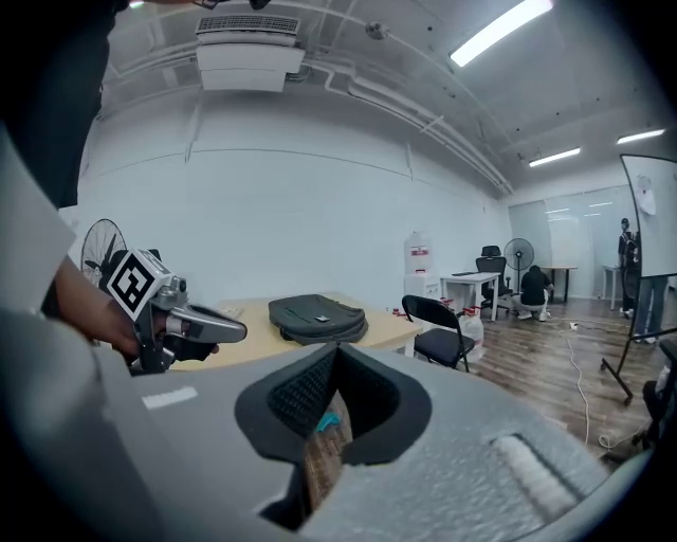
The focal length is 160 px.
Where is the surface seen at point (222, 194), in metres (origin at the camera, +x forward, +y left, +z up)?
(1.104, 0.972, 0.585)

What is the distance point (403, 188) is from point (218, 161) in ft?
6.312

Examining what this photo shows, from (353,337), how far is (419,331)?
263 mm

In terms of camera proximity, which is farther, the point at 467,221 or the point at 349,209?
the point at 467,221

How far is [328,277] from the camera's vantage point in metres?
1.404

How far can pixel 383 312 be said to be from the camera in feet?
2.441

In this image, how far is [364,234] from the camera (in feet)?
4.964

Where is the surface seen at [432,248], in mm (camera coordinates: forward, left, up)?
(1495, -959, 161)

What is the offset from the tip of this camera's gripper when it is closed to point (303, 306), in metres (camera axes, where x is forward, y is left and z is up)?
(0.613, 0.159, -0.145)

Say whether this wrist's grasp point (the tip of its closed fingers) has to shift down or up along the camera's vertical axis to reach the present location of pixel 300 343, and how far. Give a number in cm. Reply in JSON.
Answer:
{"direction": "down", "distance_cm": 19.4}

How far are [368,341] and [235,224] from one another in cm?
128.7

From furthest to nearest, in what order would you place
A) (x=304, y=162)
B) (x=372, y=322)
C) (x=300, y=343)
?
(x=304, y=162) → (x=372, y=322) → (x=300, y=343)

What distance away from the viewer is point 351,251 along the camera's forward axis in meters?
1.472

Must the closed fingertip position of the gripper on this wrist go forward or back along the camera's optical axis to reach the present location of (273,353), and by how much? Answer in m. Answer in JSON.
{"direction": "forward", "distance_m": 0.312}

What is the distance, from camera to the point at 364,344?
0.452 meters

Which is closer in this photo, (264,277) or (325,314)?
(325,314)

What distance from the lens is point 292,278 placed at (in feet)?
4.295

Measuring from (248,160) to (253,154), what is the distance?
8.0 cm

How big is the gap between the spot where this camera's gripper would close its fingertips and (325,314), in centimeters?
58.1

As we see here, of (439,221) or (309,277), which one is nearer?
(309,277)

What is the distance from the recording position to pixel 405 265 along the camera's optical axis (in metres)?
1.655

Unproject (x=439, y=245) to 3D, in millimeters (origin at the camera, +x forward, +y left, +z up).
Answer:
(1877, -1320, 247)

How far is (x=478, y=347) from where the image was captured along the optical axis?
110.2cm

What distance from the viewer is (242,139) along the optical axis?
112.5 cm

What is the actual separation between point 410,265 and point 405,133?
1.819 m

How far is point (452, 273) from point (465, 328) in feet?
3.176

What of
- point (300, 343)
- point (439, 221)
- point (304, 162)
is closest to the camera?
point (300, 343)
